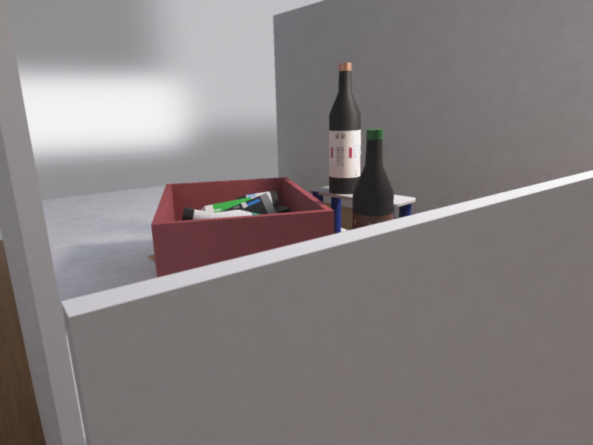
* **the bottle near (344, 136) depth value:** 39.2 in
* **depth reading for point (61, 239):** 47.3 in
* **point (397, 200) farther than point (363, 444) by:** 24.7 in
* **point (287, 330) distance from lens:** 10.0 in
